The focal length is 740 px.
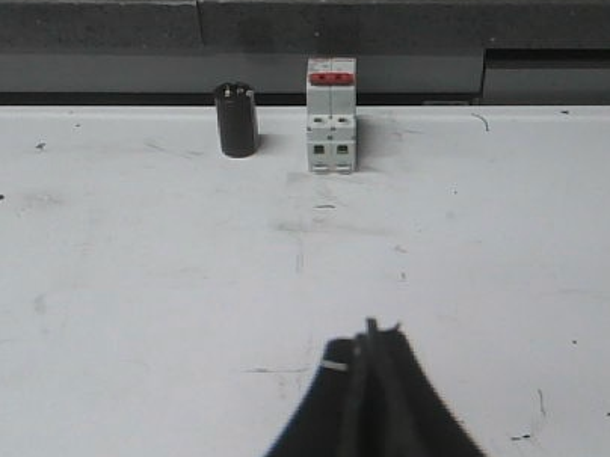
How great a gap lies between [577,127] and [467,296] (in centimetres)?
21.7

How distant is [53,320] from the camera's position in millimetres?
458

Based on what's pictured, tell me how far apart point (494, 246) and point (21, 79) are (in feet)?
1.348

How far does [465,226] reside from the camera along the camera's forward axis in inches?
19.75

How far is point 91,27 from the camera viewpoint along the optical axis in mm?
585

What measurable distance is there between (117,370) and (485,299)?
0.218m

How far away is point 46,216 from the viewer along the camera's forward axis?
0.533 meters

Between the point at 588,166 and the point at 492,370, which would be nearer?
the point at 492,370

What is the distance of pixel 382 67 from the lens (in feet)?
1.993

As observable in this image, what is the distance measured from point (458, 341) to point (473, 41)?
259 mm

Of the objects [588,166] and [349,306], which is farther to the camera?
[588,166]

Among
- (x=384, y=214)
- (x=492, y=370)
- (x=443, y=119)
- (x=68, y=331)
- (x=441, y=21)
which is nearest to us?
(x=492, y=370)

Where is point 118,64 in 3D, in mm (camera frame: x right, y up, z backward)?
(-151, 134, -614)

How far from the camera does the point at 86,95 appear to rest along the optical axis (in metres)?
0.639

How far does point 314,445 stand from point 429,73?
0.556m

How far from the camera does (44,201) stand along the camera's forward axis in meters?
0.546

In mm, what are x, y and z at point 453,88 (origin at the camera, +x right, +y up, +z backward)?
(125, 118, -615)

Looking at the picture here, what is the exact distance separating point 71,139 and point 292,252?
8.86 inches

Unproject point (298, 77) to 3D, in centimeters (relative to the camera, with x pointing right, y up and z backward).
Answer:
(-0.6, 12.6, -61.5)

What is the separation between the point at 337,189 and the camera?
0.539 metres

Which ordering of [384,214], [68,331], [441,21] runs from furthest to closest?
[441,21] > [384,214] > [68,331]

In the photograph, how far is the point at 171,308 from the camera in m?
0.459

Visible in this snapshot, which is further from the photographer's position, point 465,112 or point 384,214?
point 465,112
